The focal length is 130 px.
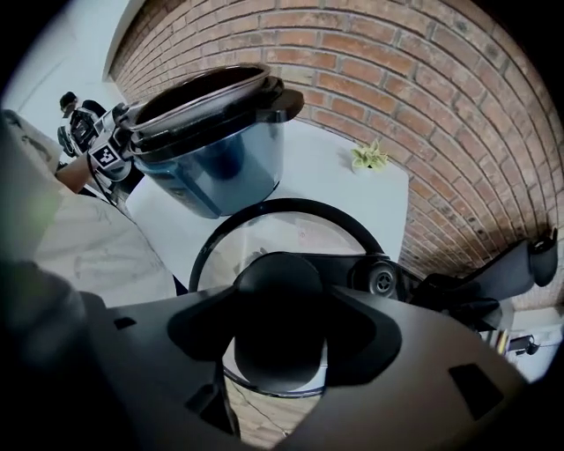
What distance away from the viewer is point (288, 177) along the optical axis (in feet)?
0.995

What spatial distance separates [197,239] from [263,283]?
23.3 cm

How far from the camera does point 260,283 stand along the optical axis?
0.093 meters

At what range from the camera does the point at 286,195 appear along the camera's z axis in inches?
11.26

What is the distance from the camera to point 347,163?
1.063ft

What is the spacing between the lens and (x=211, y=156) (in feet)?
0.396

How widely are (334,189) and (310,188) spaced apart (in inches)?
2.19

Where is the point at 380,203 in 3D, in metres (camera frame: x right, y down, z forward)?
(0.234, -0.044, 0.278)

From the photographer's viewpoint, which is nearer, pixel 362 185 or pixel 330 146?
pixel 362 185

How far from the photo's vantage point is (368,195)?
0.937 feet

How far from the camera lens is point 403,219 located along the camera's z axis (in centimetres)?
26.2

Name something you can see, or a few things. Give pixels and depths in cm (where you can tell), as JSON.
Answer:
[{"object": "brick wall", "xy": [423, 88]}, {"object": "single lid", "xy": [291, 207]}, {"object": "pressure cooker", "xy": [220, 154], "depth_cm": 12.5}]

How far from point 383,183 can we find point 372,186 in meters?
0.045

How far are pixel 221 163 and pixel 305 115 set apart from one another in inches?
15.87

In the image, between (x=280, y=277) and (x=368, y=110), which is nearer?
(x=280, y=277)

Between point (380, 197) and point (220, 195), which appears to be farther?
point (380, 197)

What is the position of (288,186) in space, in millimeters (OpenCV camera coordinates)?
(13, -81, 294)

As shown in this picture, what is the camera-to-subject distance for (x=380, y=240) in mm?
245
